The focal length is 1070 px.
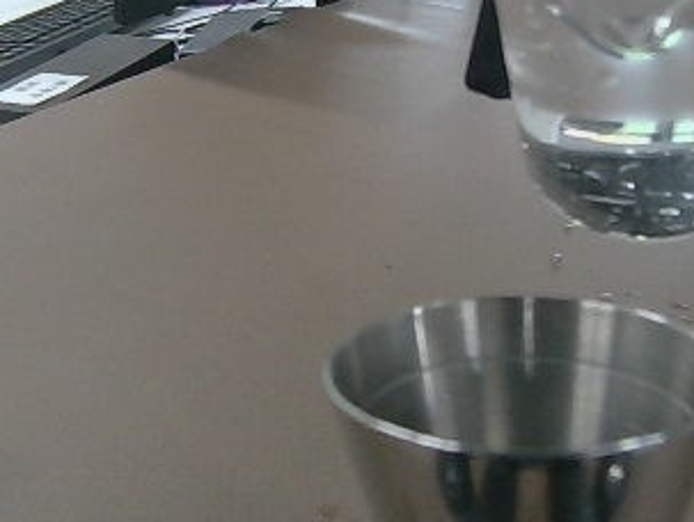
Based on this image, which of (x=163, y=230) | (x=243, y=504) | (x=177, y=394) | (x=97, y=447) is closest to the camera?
(x=243, y=504)

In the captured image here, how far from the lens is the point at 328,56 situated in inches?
36.15

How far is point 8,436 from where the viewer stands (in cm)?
45.2

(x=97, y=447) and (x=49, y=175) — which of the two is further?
(x=49, y=175)

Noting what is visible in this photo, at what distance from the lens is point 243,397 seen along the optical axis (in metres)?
0.47

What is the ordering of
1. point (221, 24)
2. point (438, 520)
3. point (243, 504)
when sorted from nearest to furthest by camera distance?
1. point (438, 520)
2. point (243, 504)
3. point (221, 24)

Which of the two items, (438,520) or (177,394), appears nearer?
(438,520)

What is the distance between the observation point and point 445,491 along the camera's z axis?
11.1cm

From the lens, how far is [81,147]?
0.73 metres

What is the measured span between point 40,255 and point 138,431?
7.05 inches

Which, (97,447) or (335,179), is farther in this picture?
(335,179)

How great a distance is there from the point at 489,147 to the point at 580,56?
0.57 m

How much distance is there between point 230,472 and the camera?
0.43m

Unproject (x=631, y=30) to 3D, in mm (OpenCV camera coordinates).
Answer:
(42, -34, 152)

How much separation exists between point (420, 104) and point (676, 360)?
2.239ft

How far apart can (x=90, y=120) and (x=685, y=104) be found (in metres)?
0.67

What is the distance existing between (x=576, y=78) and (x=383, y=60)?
75.4 cm

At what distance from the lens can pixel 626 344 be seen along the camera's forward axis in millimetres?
136

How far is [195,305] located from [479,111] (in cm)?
33.0

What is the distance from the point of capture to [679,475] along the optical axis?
0.11 m

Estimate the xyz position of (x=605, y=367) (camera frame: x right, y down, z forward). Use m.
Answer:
(0.034, 0.014, 0.140)

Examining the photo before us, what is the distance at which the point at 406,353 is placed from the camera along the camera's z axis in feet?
0.46

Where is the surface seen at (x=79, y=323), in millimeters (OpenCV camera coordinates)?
(-128, 30, 529)
